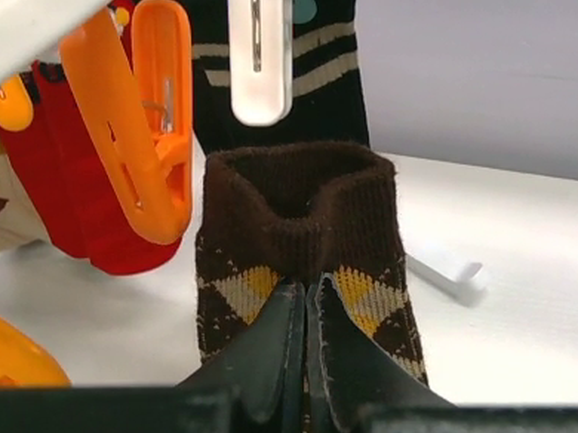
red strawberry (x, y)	not in view
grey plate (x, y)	no grey plate visible
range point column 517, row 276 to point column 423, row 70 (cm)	23
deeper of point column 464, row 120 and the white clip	point column 464, row 120
